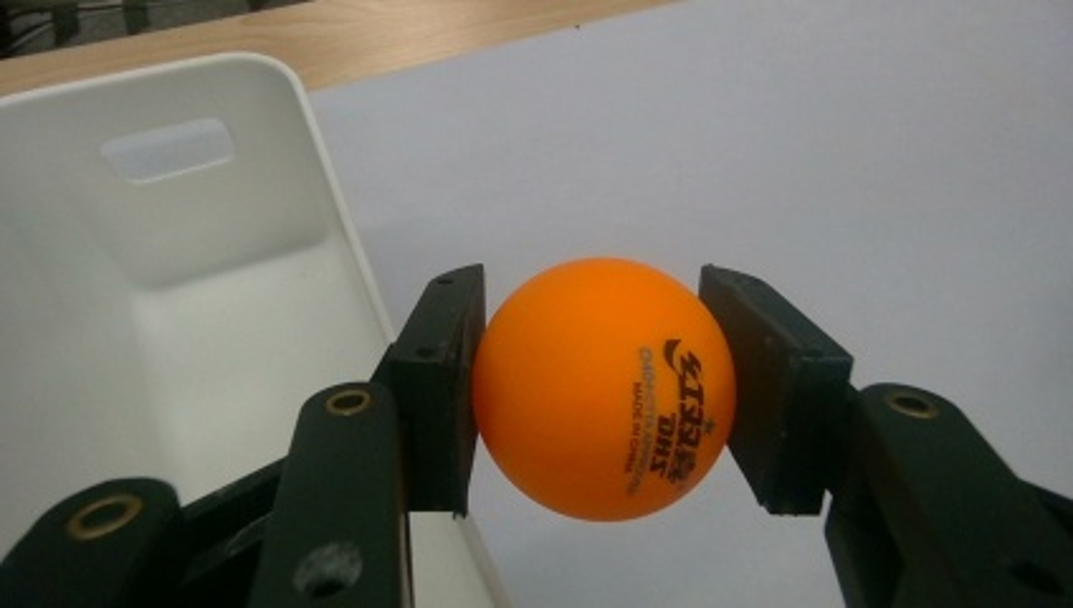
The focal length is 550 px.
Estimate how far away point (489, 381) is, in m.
0.088
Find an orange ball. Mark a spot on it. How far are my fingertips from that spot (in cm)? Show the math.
Where the fingertips would meet: pixel (585, 314), depth ≈ 11.2 cm
Orange ball: pixel (601, 386), depth ≈ 7.9 cm
Forward = object depth - fingertip depth = 7.9 - 11.2 = -3.3 cm
Right of the fingertips ≈ -0.1 cm
Down from the fingertips ≈ 1.0 cm
Distance = √(forward² + right² + down²) = √((-3.3)² + (-0.1)² + 1.0²) = 3.4 cm
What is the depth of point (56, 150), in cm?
18.0
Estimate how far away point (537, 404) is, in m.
0.081
